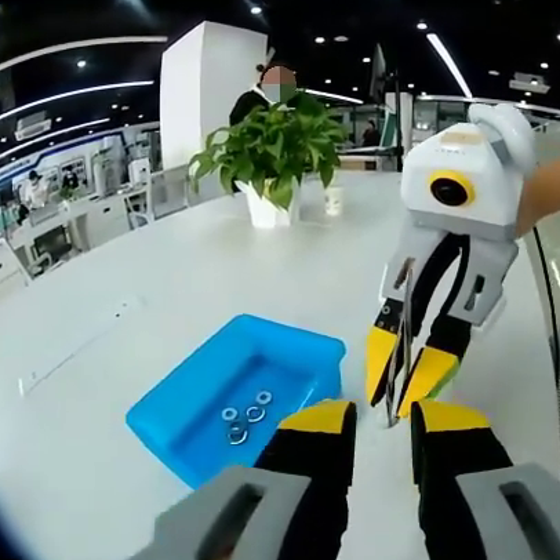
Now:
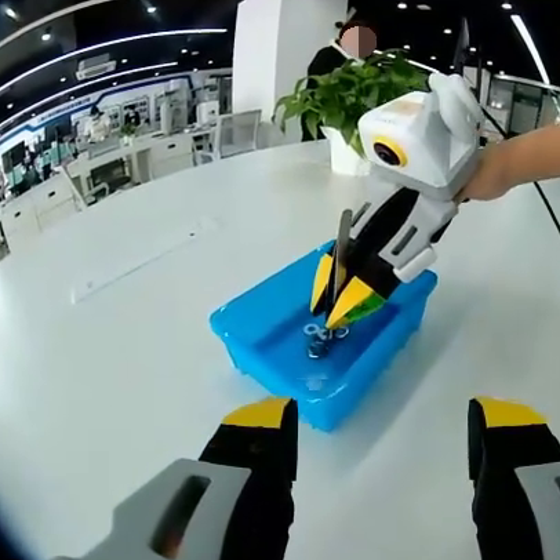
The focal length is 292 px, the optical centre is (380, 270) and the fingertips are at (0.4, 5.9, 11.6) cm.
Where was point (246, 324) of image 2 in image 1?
[164, 418]
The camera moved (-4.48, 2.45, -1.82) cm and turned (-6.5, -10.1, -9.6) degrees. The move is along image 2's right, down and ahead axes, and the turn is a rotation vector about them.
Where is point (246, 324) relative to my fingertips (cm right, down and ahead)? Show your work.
Match in image 1: (164, 418)
Lens distortion: too large to triangulate
Depth by eye ≈ 22.5 cm
Right of the camera ≈ -11.4 cm
Down from the camera ≈ 4.6 cm
From the fingertips = (right, down, depth) - fingertips = (-11.4, 4.6, 22.5) - (0.4, 5.9, 11.6) = (-11.8, -1.3, 10.9) cm
Between the fingers? no
